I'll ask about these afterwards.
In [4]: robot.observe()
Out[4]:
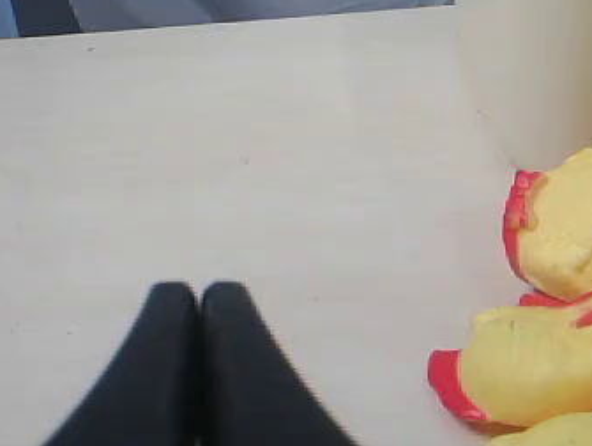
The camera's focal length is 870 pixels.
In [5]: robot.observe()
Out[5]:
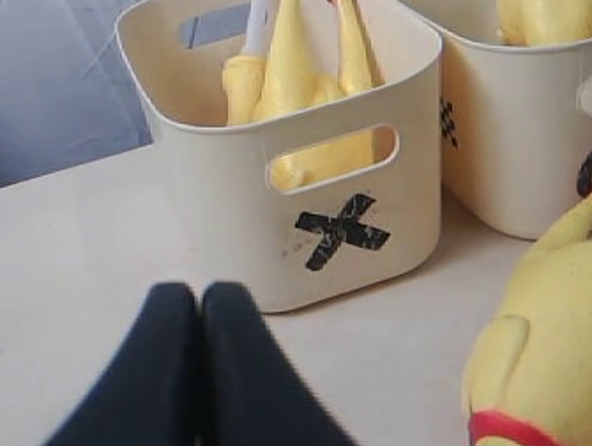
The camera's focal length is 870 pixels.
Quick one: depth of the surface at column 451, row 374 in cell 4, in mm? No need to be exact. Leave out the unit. 350
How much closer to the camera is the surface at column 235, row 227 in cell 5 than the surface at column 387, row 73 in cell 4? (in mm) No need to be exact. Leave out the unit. 79
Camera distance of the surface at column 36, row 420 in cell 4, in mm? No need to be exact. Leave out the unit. 365
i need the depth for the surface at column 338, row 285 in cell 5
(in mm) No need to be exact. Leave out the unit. 554
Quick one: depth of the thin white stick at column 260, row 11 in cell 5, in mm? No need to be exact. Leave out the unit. 660
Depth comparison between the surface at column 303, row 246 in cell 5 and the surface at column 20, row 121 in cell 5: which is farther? surface at column 20, row 121 in cell 5
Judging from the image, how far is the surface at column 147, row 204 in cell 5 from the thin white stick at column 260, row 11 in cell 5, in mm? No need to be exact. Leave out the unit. 176
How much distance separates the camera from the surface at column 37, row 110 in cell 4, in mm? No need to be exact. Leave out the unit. 585
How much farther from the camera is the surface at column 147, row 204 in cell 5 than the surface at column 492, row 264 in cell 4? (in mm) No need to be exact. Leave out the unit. 255
